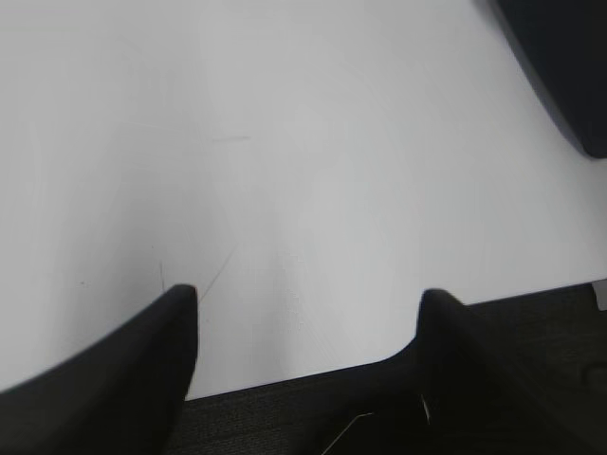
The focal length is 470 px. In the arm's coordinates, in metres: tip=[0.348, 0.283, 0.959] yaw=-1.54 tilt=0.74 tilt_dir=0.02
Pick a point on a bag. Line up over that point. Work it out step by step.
Bag: pixel (560, 57)
Spot straight below the gripper: (304, 377)
Gap right in the image ≈ 0.214 m
Gap up in the image ≈ 0.256 m
Image right, in the arm's axes = (cos(yaw), sin(yaw)) = (cos(-1.54), sin(-1.54)) = (0.031, -1.000)
Image up, in the arm's axes = (-sin(yaw), cos(yaw)) = (1.000, 0.031)
Move = gap right × image right + gap up × image up = 0.214 × (0.031, -1.000) + 0.256 × (1.000, 0.031) = (0.263, -0.206) m
New position = tip + move = (0.348, 0.283) + (0.263, -0.206) = (0.611, 0.077) m
Distance to move = √(0.263² + (-0.206)²) = 0.334 m
Already lined up (within 0.02 m)? 0.334 ≥ 0.02, so no
